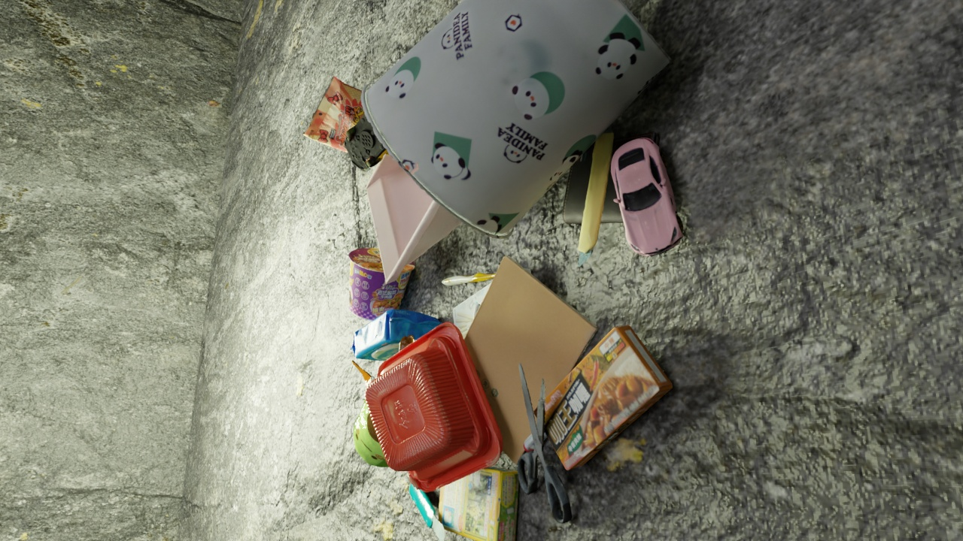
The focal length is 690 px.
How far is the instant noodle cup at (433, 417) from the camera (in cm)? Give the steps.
Edges: (403, 348), (457, 480)
Physical size across the view ≈ 17.8 cm
Apparent size = √((457 − 403)² + (480 − 348)²) = 143 px
Distance = focal length × physical size / apparent size = 690 × 17.8 / 143 = 85.9 cm
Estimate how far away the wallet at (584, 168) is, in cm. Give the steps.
Edges: (563, 220), (658, 134)
Physical size across the view ≈ 14.1 cm
Apparent size = √((658 − 563)² + (220 − 134)²) = 128 px
Distance = focal length × physical size / apparent size = 690 × 14.1 / 128 = 76.0 cm
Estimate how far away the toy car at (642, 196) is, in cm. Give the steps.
Edges: (628, 141), (661, 253)
Physical size across the view ≈ 11.5 cm
Apparent size = √((661 − 628)² + (253 − 141)²) = 117 px
Distance = focal length × physical size / apparent size = 690 × 11.5 / 117 = 67.8 cm
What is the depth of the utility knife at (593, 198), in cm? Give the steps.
Edges: (606, 132), (584, 263)
Physical size across the view ≈ 14.2 cm
Apparent size = √((606 − 584)² + (263 − 132)²) = 133 px
Distance = focal length × physical size / apparent size = 690 × 14.2 / 133 = 73.7 cm
